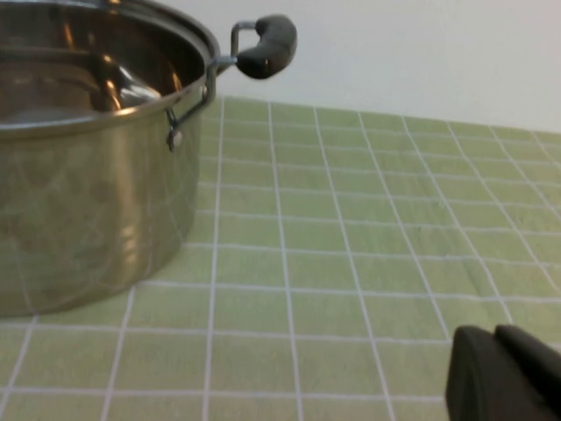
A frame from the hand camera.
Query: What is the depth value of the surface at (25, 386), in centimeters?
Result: 27.9 cm
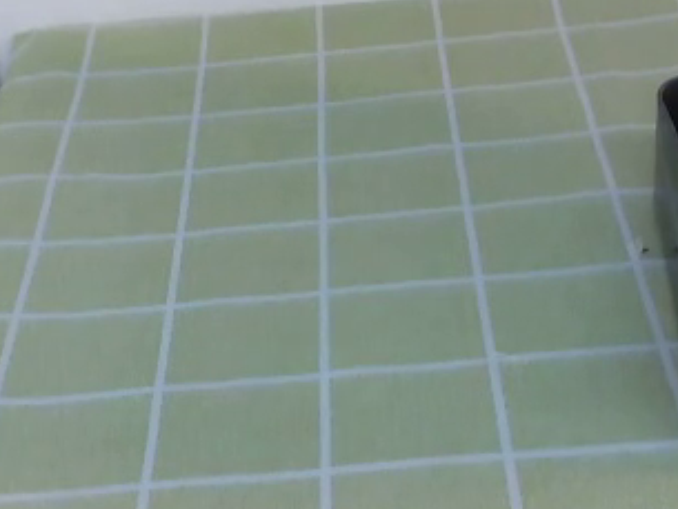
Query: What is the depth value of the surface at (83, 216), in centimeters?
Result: 50.9 cm
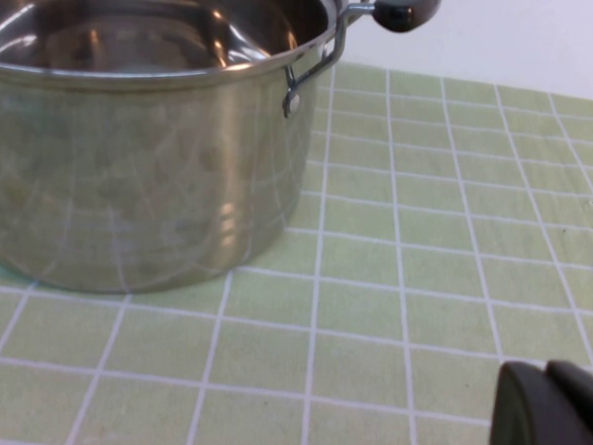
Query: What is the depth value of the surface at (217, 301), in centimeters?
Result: 33.5 cm
